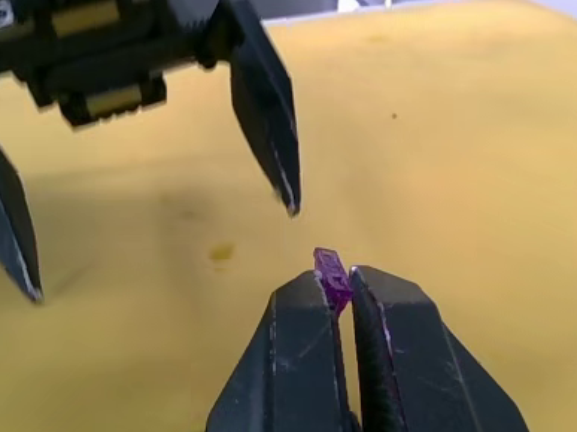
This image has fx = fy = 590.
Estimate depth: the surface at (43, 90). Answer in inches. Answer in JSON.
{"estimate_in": 7.2}
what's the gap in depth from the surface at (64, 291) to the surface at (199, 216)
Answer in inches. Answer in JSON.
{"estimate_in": 1.5}
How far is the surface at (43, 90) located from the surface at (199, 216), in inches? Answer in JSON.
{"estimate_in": 3.4}
